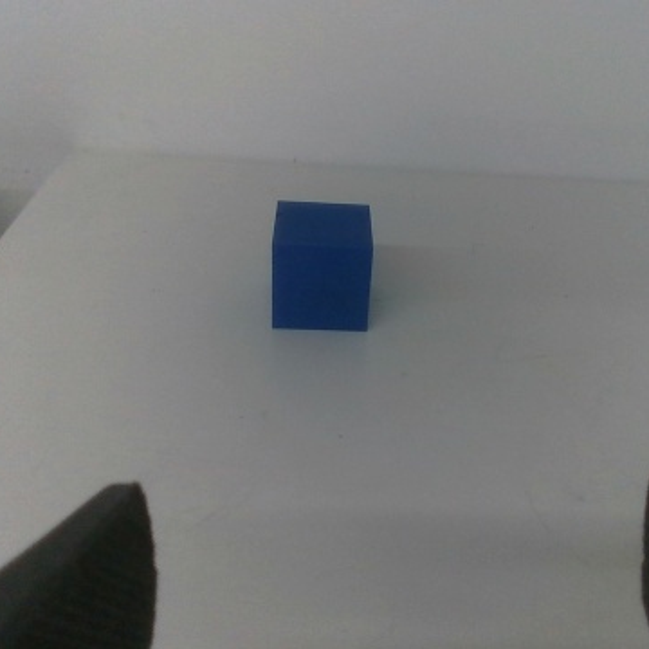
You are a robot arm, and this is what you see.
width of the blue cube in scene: 51 millimetres
